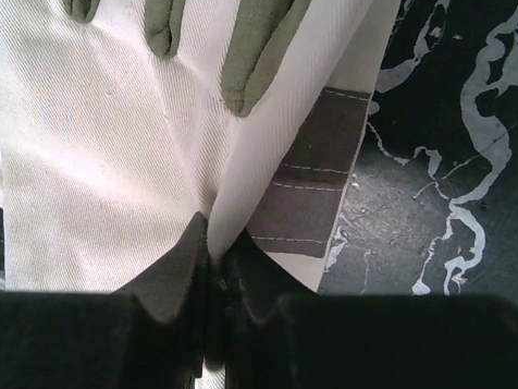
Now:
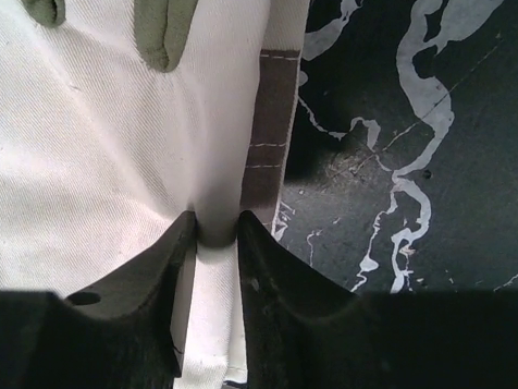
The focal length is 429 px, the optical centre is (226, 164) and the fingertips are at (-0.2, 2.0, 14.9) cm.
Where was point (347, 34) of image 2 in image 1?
[418, 73]
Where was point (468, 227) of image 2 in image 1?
out of view
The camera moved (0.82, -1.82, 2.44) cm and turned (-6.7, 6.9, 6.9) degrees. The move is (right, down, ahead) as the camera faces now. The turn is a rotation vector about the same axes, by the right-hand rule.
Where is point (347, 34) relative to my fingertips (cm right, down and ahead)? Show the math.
Same point in image 1: (418, 73)
Lens distortion: small
Corrected for the turn = (418, 73) rotated by (6.7, -6.9, -6.9) degrees = (349, 5)
Shift in y = 5 - 34 = -29 px
Pixels from centre = 5 - 164 = -159 px
Depth = (focal length * move down - pixels from centre * move ahead) / shift = (429 * (-1.82) - (-159) * 2.44) / (-29) = (-780.78 - (-387.96)) / (-29) = -392.82 / (-29) = 13.5 cm
Right of the camera = (x - centre x) * depth / focal length = (347 - 226) * 13.5 / 429 = 3.8 cm
Down from the camera = (y - centre y) * depth / focal length = (34 - 164) * 13.5 / 429 = -4.1 cm
From the fingertips = (right, down, depth) - fingertips = (3.8, -4.1, 13.5) - (-0.2, 2.0, 14.9) = (4.0, -6.1, -1.4) cm
Between the fingers? no
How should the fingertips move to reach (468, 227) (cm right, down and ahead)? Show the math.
Same point in image 1: out of view, so can't triangulate
Estimated depth ~ 15.7 cm
Right of the camera = (x - centre x) * depth / focal length = (468 - 226) * 15.7 / 429 = 8.9 cm
Down from the camera = (y - centre y) * depth / focal length = (227 - 164) * 15.7 / 429 = 2.3 cm
From the fingertips = (right, down, depth) - fingertips = (8.9, 2.3, 15.7) - (-0.2, 2.0, 14.9) = (9.1, 0.3, 0.8) cm
Between the fingers? no
